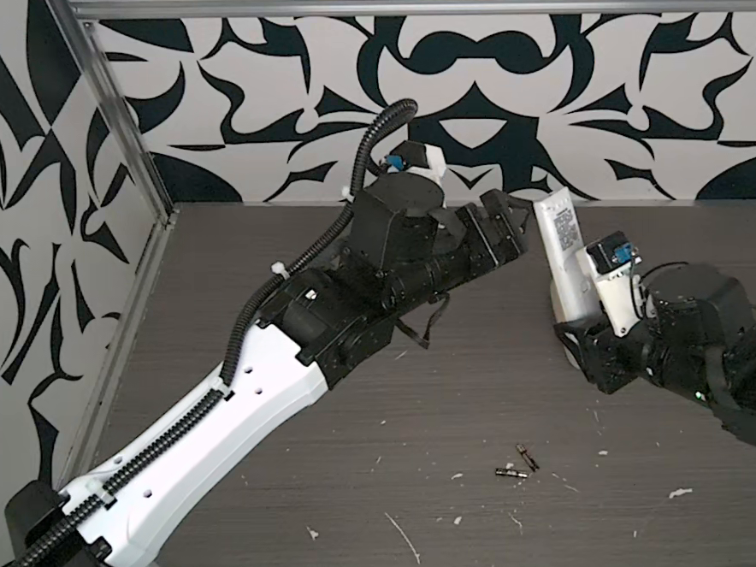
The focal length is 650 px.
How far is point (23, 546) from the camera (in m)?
0.412
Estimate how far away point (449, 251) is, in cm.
58.6
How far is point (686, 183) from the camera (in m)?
1.247
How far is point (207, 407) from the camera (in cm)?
44.0
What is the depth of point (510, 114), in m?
1.143
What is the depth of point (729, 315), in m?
0.494
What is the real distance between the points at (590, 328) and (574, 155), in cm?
64.3
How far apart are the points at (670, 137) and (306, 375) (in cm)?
92.7
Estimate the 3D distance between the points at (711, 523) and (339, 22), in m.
0.897
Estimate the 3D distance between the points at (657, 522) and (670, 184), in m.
0.650
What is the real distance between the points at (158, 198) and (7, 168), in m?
0.387
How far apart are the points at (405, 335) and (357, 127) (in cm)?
65.3
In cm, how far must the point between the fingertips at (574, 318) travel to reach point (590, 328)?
9.1
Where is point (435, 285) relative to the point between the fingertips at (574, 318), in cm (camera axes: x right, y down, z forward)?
-15.1, -4.0, -14.3
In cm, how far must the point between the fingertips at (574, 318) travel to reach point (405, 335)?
22.8
